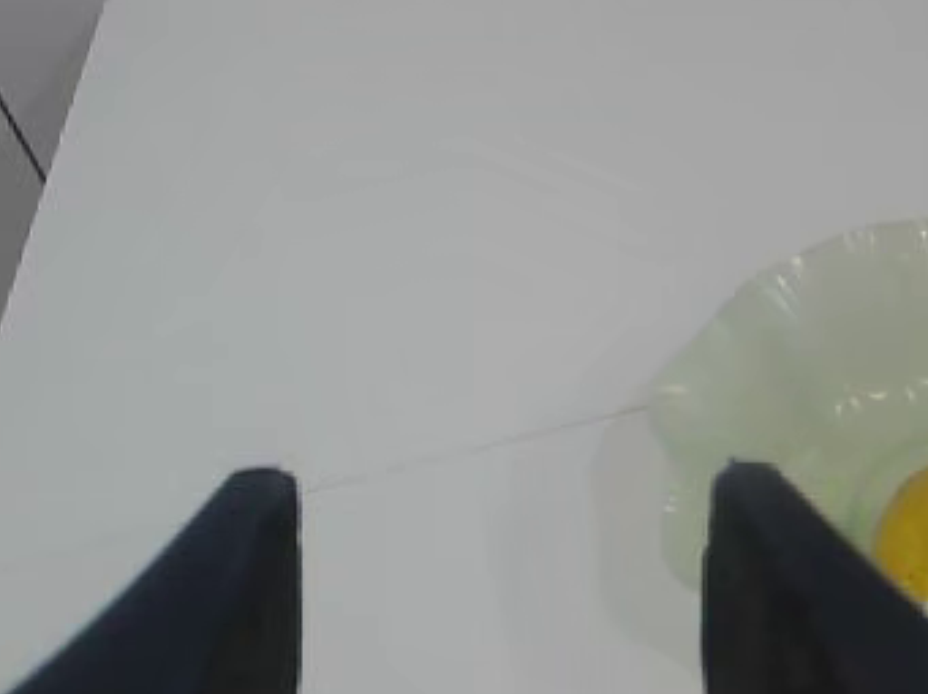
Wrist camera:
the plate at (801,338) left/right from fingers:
Right 0.12 meters
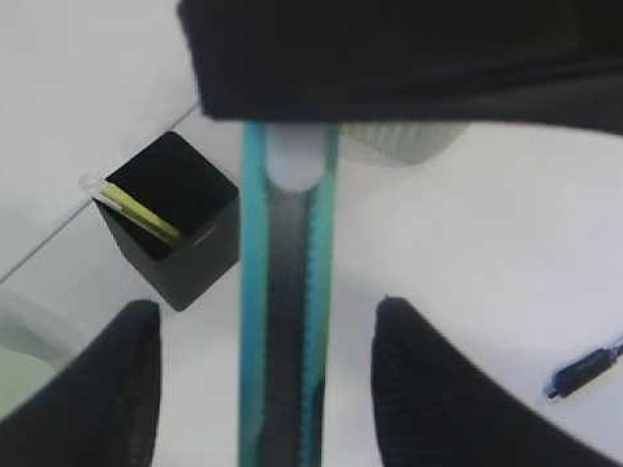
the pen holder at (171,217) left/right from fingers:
Left 0.07 meters
